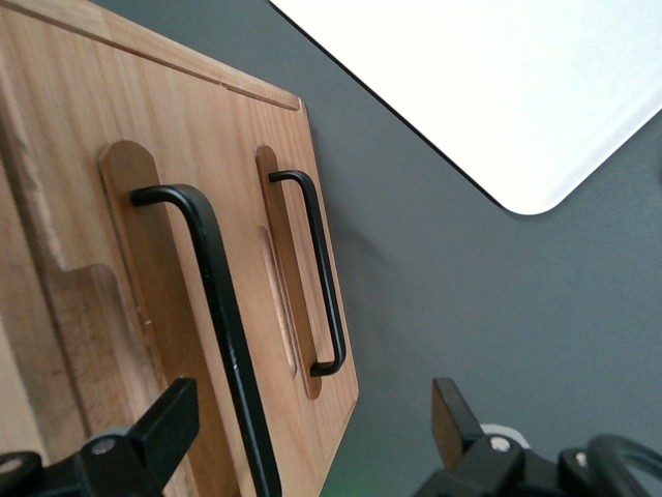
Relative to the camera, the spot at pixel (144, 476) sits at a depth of 7.9 cm.
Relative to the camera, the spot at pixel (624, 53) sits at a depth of 33.4 cm.
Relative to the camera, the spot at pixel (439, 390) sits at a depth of 12.7 cm.
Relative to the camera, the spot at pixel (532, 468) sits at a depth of 9.3 cm.
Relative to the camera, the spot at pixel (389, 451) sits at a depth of 48.3 cm.
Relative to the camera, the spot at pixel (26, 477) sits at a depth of 8.9 cm.
